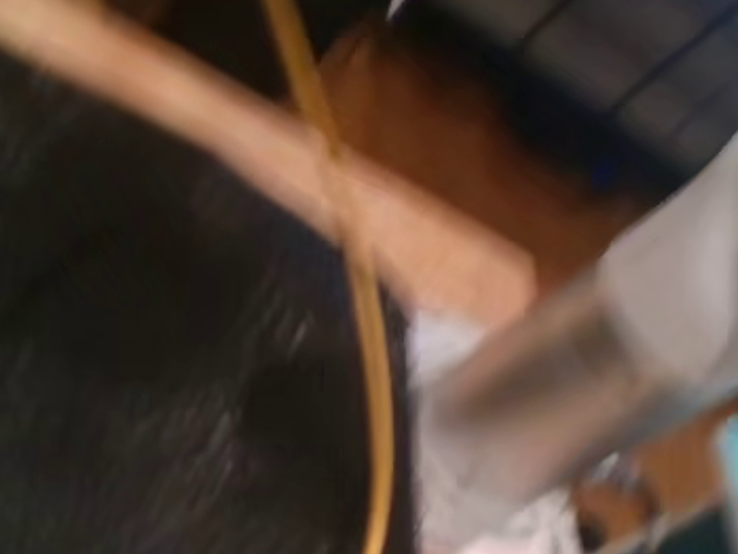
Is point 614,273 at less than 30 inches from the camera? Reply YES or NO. YES.
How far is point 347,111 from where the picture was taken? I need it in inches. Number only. 96.0
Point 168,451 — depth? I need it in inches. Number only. 20.3
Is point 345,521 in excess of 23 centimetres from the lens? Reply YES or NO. YES.
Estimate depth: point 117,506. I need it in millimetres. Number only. 482
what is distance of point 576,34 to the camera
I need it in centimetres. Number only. 273.5
